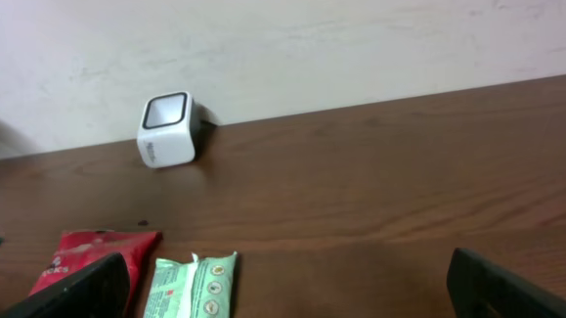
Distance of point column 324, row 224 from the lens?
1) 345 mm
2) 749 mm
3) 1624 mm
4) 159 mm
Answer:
1
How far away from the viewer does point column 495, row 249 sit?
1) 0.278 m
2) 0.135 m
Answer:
1
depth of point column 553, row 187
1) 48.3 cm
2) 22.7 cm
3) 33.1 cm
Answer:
3
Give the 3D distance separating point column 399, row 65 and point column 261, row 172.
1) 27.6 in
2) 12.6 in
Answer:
2
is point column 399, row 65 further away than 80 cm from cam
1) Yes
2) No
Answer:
2
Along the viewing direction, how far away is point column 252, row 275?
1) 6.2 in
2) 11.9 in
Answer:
2
